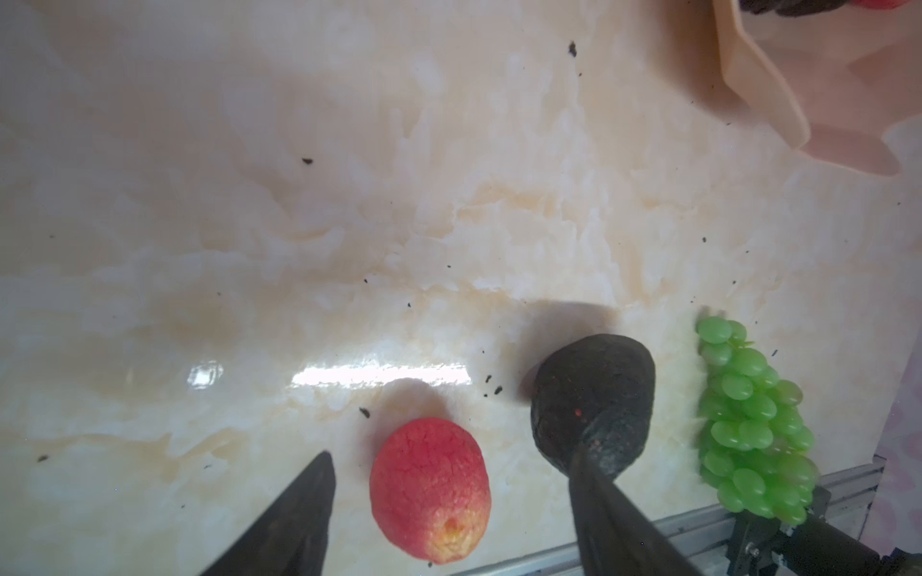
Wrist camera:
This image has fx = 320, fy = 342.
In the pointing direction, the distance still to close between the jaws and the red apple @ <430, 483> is 0.02 metres.
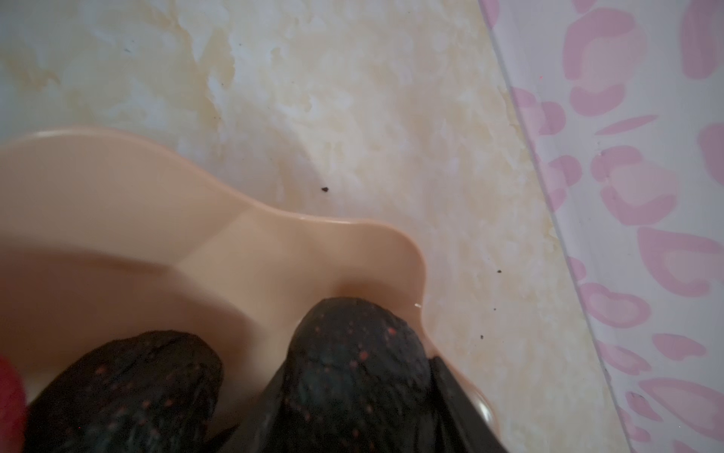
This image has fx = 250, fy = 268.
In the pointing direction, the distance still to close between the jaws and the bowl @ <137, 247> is 0.01 metres.
